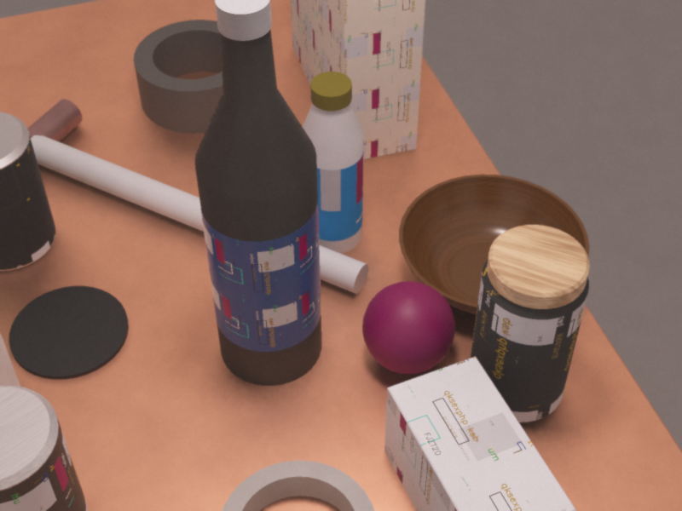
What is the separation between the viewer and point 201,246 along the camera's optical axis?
869 mm

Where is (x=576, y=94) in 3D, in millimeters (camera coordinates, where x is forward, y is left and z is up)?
(2174, -482, 328)

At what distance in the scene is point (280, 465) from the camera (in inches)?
27.47

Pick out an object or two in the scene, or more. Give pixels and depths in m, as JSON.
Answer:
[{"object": "bottle", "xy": [259, 210], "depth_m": 0.644}, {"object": "jar", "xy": [530, 316], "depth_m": 0.662}]

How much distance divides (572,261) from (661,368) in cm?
109.9

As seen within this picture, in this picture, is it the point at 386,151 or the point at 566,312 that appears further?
the point at 386,151

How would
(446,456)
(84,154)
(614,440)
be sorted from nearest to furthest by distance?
(446,456)
(614,440)
(84,154)

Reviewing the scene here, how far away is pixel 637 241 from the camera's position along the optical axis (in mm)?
1885

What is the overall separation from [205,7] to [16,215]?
15.30 inches

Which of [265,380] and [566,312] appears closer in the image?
[566,312]

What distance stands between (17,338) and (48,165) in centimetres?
18.6

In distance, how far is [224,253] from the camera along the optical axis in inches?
26.79

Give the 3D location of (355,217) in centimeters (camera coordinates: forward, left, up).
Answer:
(84.3, -1.1, 3.0)

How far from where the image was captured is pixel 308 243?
0.69 meters

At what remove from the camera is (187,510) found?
27.65 inches

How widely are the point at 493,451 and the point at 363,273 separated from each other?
0.22 m

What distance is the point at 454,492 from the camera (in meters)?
0.63

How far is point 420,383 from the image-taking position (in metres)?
0.68
